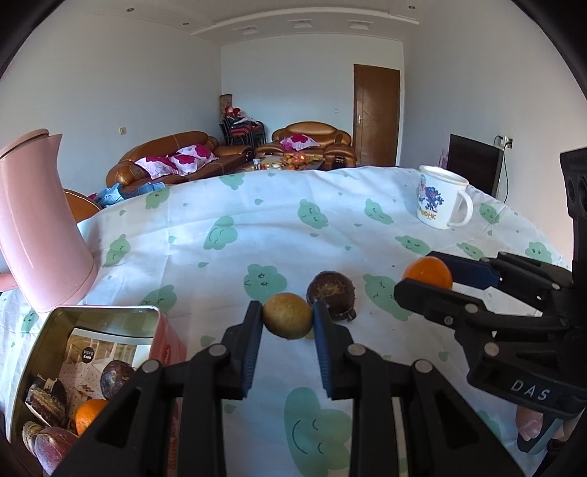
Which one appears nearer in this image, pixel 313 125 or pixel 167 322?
pixel 167 322

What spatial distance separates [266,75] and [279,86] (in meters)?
0.358

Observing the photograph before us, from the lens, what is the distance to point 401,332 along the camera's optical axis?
170mm

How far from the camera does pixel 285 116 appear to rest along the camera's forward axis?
143.43 inches

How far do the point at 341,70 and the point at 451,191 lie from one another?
418.9 cm

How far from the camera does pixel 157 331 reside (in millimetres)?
123

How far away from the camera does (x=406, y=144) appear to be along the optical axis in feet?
10.733

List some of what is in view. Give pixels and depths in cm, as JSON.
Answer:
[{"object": "yellowish fruit", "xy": [287, 320], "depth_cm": 10.4}]

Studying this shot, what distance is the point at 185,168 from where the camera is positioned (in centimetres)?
217.6

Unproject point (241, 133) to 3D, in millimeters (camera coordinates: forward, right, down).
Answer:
(3437, -796, -2034)

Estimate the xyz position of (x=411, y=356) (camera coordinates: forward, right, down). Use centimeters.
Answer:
(14.9, 10.2, 8.6)

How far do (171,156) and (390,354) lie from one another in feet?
8.922

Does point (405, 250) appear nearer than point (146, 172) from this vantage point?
Yes

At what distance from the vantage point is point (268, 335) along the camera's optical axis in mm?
175

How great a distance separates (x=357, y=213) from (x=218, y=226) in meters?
0.229

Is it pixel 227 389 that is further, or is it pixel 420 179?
pixel 420 179

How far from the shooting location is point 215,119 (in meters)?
3.591

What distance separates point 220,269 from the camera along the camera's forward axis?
0.250 meters
